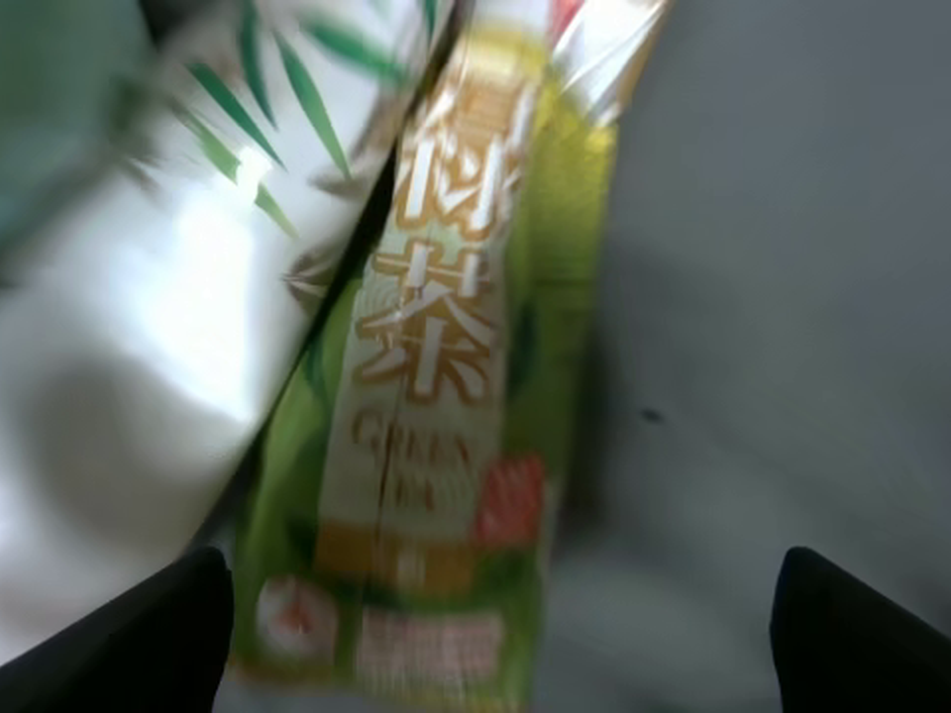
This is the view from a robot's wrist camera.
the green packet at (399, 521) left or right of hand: left
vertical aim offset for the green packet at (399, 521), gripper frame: up 0.4 inches
